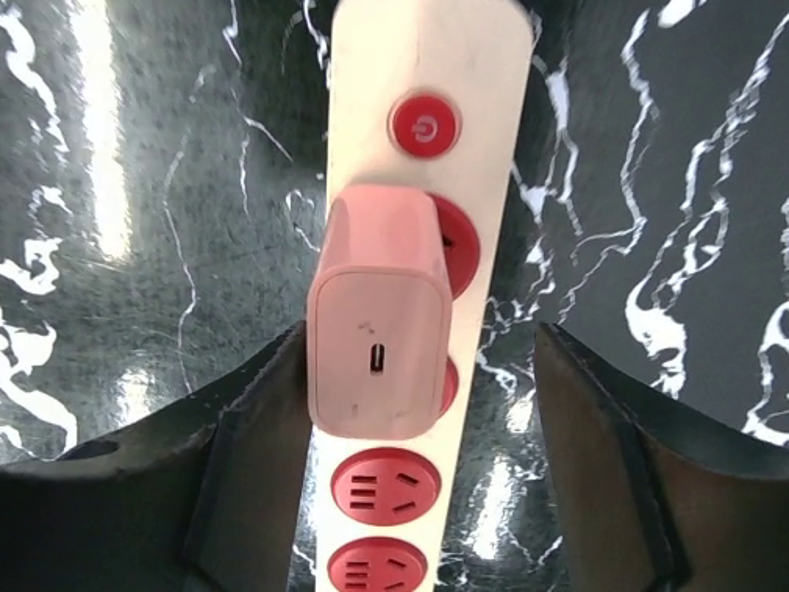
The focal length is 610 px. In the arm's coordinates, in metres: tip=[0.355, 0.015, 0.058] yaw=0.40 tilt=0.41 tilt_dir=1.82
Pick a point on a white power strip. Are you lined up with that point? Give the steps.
White power strip: at (411, 36)
Spot straight below the gripper: (425, 334)
Gap right in the picture: about -0.001 m
Gap up in the picture: about 0.068 m
Picture right, in the arm's axes = (cos(yaw), sin(yaw)) = (cos(0.40), sin(0.40)) = (0.921, 0.389)
Picture up, in the arm's axes = (-sin(yaw), cos(yaw)) = (-0.389, 0.921)
Move = gap right * picture right + gap up * picture up = -0.001 * (0.921, 0.389) + 0.068 * (-0.389, 0.921) = (-0.027, 0.062) m
Goal = tip + move = (0.355, 0.015) + (-0.027, 0.062) = (0.328, 0.077) m
Length of the move = sqrt((-0.027)^2 + 0.062^2) = 0.068 m
Lined up (within 0.02 m)? 0.068 >= 0.02, so no
